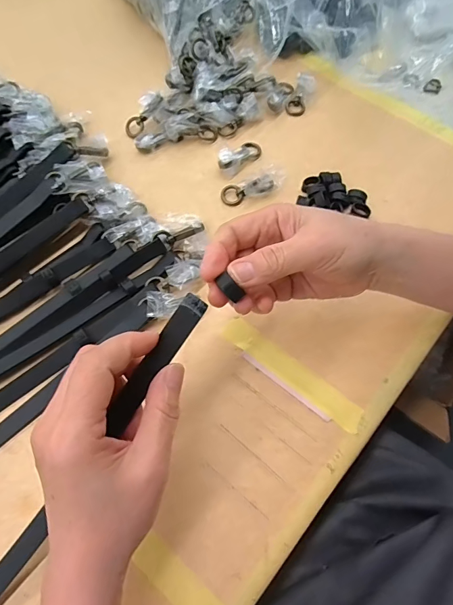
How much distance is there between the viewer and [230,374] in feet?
1.108

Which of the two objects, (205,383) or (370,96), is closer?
(205,383)

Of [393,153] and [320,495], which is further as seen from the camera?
[393,153]

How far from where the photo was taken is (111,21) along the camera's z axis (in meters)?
0.543

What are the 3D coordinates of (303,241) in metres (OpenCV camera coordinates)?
(0.051, -0.040, 0.251)

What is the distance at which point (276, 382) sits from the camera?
1.089 feet

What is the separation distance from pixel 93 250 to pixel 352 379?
274 mm

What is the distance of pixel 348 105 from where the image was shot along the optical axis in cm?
47.5

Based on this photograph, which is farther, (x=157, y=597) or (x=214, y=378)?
(x=214, y=378)

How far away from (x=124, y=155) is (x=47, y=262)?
152 mm

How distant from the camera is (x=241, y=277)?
248 millimetres

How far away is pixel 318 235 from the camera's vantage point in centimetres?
25.2

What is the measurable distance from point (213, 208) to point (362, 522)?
0.374 meters

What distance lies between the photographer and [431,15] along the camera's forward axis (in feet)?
1.691

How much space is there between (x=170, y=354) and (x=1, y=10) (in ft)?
2.092

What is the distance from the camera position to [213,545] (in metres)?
0.280

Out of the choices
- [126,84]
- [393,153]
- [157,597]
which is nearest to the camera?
[157,597]

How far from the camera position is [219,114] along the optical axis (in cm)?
44.6

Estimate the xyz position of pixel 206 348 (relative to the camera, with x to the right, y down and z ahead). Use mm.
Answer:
(-18, 41, 348)

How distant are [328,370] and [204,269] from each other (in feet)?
0.519

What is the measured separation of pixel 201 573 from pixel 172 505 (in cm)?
4.9

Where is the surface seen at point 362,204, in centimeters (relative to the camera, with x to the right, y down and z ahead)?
(14.2, -10.3, 40.3)

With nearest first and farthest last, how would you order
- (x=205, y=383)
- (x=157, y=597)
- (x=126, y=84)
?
(x=157, y=597) → (x=205, y=383) → (x=126, y=84)
